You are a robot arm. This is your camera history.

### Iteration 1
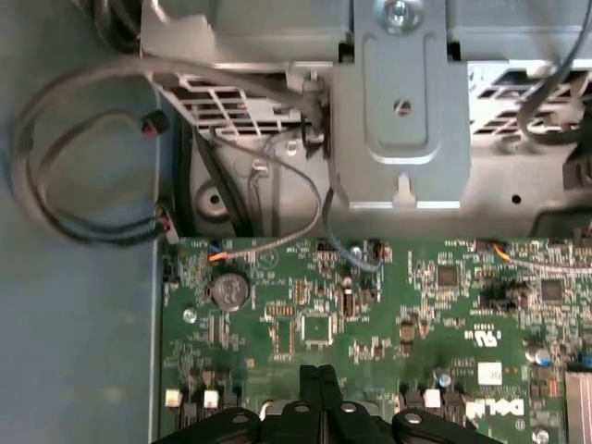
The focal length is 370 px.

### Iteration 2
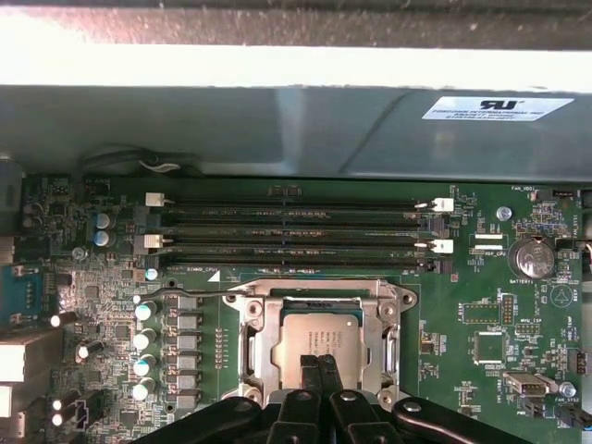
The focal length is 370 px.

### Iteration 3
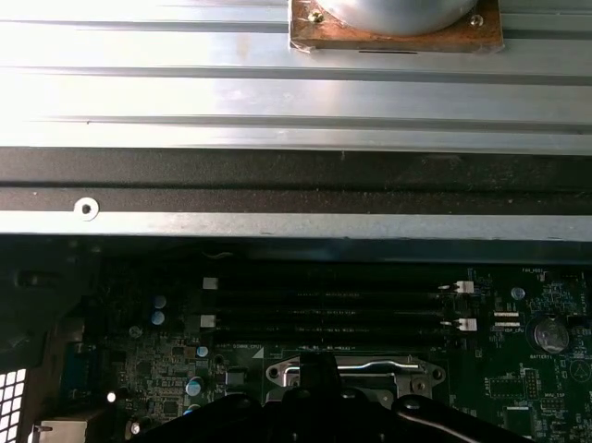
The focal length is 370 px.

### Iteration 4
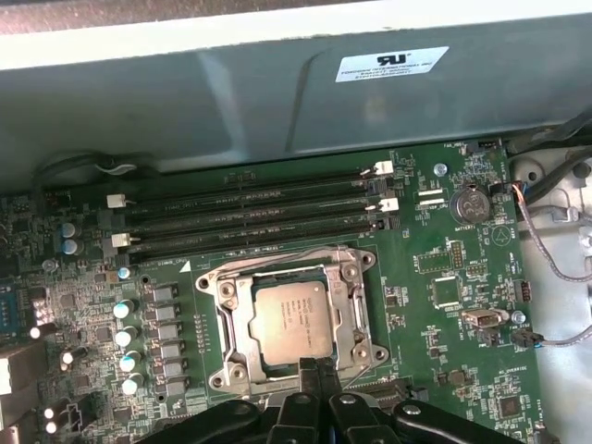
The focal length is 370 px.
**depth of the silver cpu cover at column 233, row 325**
202 millimetres, roughly.

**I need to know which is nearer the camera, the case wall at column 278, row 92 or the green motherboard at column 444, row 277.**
The case wall, I think.

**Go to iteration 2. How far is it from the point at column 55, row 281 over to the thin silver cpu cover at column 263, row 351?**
Close to 118 millimetres.

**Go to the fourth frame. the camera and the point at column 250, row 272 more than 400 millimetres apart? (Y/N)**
N

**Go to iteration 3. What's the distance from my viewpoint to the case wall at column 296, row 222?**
Close to 75 millimetres.

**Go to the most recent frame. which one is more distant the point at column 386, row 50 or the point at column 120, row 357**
The farther one is the point at column 120, row 357.

